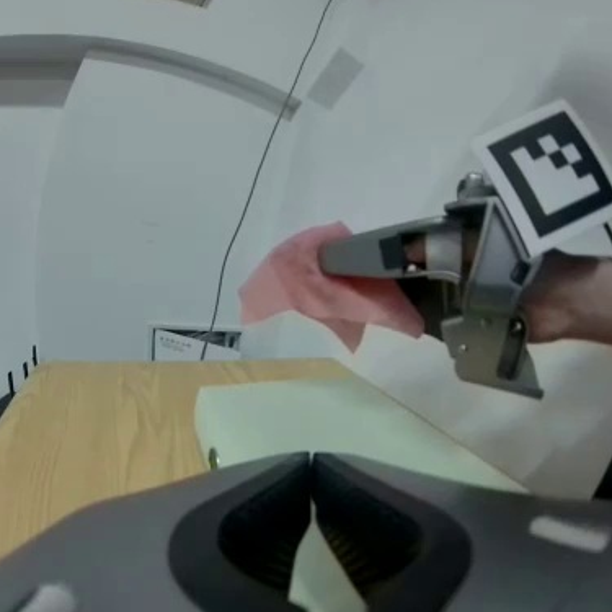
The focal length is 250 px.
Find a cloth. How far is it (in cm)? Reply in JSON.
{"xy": [291, 281], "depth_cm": 21.1}
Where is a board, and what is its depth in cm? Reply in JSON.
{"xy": [302, 413], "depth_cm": 25.3}
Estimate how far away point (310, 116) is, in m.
0.637
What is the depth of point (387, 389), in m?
0.480
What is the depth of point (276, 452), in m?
0.190
